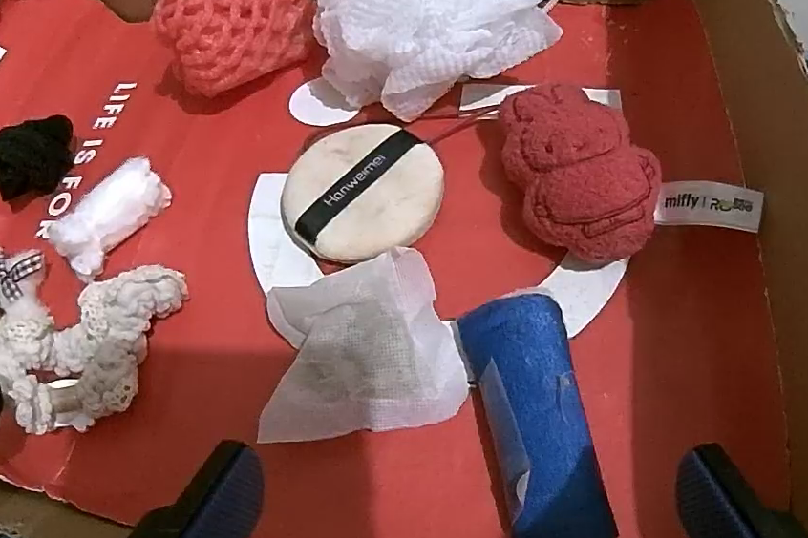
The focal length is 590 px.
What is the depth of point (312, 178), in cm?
19.4
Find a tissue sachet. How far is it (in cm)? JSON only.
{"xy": [367, 355], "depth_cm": 15.8}
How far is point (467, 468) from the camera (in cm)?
15.7
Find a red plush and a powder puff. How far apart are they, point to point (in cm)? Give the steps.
Red plush: at (582, 174), depth: about 17.1 cm
Powder puff: at (367, 192), depth: about 19.1 cm
Difference in the image plane: about 6.7 cm
Depth difference = 19.1 - 17.1 = 2.0 cm
Straight-line distance = sqrt(difference in the image plane^2 + depth difference^2) = sqrt(6.7^2 + 2.0^2) = 7.0 cm
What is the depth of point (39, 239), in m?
0.207
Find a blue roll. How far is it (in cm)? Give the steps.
Pixel: (538, 427)
Edges: (493, 445), (586, 420)
Size in the image = sqrt((586 - 493)^2 + (445 - 420)^2) = 96 px
Real size: about 2.5 cm
Distance = focal length * real size / size in the image = 590 * 2.5 / 96 = 15.4 cm
